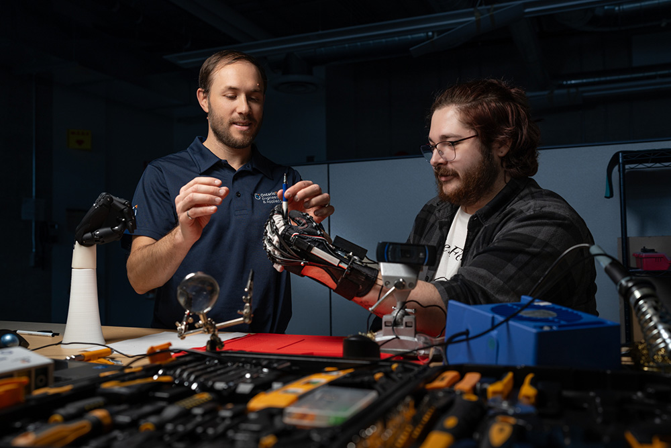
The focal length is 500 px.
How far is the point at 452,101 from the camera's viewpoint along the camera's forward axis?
1.42 meters

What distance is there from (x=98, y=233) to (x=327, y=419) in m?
0.90

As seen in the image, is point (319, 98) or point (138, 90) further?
point (319, 98)

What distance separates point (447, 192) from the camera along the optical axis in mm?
1415

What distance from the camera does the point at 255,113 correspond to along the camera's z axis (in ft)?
5.41

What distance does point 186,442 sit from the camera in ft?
1.58

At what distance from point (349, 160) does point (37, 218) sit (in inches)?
98.6

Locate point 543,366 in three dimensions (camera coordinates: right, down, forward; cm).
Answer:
(27, 18, 64)

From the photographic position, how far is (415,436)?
50cm

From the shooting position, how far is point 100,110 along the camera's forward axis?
440 centimetres

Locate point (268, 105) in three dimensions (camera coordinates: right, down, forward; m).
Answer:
(-0.71, -1.26, 5.30)

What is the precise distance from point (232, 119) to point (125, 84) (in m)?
3.03

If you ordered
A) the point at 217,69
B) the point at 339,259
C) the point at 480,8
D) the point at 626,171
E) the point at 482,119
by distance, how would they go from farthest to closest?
the point at 480,8, the point at 626,171, the point at 217,69, the point at 482,119, the point at 339,259

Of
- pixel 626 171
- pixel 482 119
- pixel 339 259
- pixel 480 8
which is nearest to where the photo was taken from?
pixel 339 259

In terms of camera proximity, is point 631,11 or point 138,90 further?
point 138,90

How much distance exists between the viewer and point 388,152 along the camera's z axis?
5.06 m

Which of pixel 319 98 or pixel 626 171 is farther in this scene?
pixel 319 98

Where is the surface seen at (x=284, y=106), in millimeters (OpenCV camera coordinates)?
(-548, -1253, 5281)

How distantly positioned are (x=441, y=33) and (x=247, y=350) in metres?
3.47

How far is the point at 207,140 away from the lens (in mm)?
1756

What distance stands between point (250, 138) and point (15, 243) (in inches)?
119

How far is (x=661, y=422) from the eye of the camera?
0.49 m

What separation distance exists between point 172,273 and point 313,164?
6.14ft
